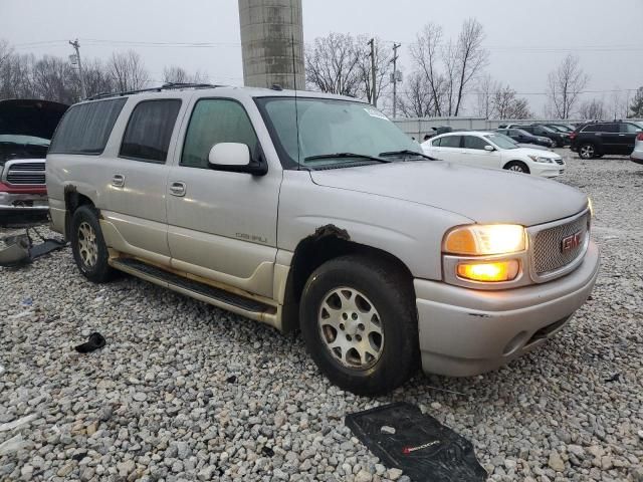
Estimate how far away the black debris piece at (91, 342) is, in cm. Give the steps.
Opposite edges: (79, 353), (101, 334)
Actual size ≈ 21.6 cm
Size in the image = √((101 − 79)² + (353 − 334)²) = 29 px
Focal length ≈ 500 px
Depth = focal length × actual size ÷ size in the image = 500 × 21.6 ÷ 29 = 372.4 cm
